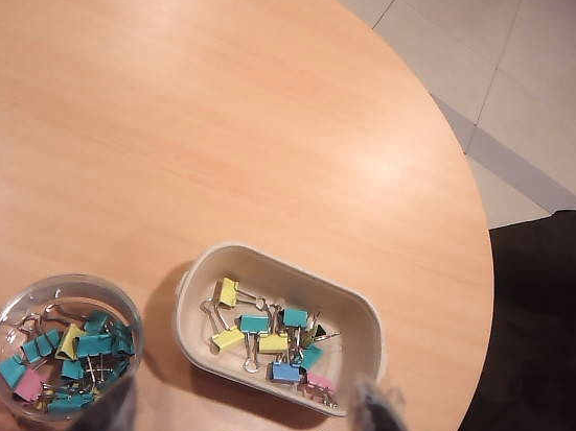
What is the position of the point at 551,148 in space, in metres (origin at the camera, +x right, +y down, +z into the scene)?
(1.057, -0.269, 1.904)

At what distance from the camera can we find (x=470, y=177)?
0.663 meters

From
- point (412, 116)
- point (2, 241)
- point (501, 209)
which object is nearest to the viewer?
point (2, 241)

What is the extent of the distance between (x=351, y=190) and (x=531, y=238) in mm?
420

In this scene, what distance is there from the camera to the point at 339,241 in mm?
530

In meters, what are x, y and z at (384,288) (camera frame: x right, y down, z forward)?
(0.106, 0.080, 0.523)

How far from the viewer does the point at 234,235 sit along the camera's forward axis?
486 mm

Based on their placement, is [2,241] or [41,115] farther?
[41,115]

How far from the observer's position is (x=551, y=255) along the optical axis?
0.764 metres

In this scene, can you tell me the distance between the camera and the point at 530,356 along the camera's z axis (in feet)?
2.491

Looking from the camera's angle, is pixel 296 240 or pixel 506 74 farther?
pixel 506 74

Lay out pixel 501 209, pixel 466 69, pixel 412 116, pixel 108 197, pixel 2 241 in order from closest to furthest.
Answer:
pixel 2 241, pixel 108 197, pixel 412 116, pixel 501 209, pixel 466 69

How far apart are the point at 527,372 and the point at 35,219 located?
71.8 centimetres

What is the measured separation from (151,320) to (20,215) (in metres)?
0.147

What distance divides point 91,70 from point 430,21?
1857 mm

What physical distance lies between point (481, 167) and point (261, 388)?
5.110 feet

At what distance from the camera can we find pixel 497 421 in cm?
72.4

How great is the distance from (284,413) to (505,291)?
567 mm

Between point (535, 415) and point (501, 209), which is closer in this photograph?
point (535, 415)

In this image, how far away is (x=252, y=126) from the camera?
56.4 cm

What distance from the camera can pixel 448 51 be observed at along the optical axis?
1.975m

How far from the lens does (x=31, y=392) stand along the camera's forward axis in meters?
0.338

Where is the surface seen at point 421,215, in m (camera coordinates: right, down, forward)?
(0.168, 0.000, 0.595)
